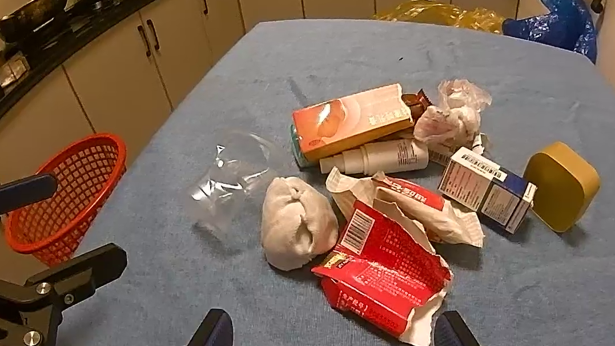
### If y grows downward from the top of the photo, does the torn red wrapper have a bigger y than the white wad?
yes

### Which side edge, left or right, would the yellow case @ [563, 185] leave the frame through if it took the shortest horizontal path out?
right

